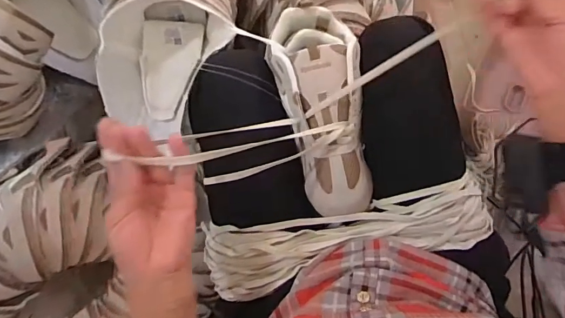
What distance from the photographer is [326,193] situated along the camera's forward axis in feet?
1.65

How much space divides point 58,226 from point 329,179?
1.267 ft

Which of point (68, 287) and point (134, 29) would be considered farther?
point (68, 287)

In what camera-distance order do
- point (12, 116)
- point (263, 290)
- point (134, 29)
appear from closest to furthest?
point (263, 290) < point (134, 29) < point (12, 116)

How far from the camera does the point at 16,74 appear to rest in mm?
673

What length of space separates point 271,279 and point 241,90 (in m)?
0.28

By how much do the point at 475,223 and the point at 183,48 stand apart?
1.476ft

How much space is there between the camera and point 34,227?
0.61 m

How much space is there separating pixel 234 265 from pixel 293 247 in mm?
69

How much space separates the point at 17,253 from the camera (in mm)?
607

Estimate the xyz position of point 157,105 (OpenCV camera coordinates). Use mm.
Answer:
(-170, -74, 612)

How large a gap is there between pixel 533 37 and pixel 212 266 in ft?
1.41

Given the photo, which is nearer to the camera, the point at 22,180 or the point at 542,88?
the point at 542,88

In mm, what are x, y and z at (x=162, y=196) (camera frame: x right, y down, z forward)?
(-107, 34, 398)

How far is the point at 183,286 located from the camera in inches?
15.02

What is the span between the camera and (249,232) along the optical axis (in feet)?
1.63

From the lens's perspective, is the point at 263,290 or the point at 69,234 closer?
the point at 263,290

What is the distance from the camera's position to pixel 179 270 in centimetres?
37.9

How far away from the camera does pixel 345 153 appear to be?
0.49 m

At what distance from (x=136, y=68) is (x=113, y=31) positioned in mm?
58

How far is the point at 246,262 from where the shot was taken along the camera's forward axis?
0.48 meters

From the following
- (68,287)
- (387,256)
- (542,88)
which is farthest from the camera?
(68,287)

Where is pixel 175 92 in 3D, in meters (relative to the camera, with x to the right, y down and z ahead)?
(-0.146, -0.092, 0.608)
